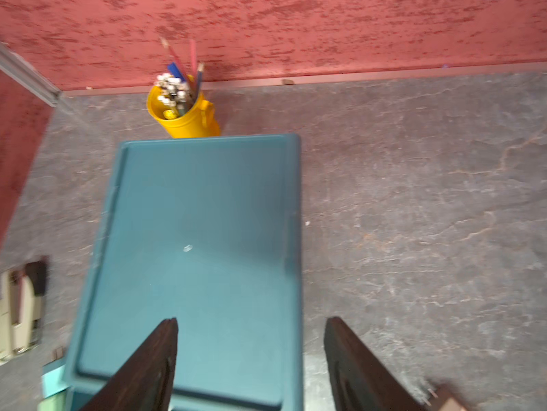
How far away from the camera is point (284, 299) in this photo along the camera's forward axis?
0.558 feet

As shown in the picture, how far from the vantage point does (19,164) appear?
51.6 cm

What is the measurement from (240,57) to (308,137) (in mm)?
222

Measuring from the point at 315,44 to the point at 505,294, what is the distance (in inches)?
19.06

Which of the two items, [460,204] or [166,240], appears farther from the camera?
[460,204]

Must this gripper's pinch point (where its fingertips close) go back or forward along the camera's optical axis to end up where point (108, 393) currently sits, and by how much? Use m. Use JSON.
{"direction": "back", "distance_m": 0.039}

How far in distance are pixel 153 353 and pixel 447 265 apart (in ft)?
1.42

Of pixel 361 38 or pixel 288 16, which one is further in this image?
pixel 361 38

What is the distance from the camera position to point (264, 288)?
0.17 m

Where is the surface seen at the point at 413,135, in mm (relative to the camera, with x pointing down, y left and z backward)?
(-117, -246, -443)

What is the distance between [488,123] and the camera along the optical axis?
43.9 cm

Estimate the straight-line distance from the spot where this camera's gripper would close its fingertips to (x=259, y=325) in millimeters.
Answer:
80

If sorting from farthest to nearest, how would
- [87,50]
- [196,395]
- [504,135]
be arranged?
[87,50], [504,135], [196,395]

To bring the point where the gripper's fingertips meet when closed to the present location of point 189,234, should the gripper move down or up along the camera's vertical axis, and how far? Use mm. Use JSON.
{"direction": "up", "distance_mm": 26}

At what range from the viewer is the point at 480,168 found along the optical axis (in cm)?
41.8

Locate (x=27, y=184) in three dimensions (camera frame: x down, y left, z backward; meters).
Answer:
(-0.045, 0.584, -0.478)

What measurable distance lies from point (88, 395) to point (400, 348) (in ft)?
1.25

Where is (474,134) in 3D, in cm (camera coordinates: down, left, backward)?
(-11.4, -33.9, -43.5)

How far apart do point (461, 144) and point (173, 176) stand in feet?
1.56

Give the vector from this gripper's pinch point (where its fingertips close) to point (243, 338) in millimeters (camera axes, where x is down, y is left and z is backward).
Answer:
(40, 12, -71)

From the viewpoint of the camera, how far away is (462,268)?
14.93 inches

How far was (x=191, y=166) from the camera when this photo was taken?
0.21m

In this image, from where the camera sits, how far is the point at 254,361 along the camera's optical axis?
162 mm

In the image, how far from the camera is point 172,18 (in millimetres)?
404

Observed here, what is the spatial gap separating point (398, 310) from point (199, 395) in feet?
1.04

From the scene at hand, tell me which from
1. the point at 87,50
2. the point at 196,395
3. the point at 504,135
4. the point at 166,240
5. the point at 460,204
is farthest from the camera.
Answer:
the point at 87,50
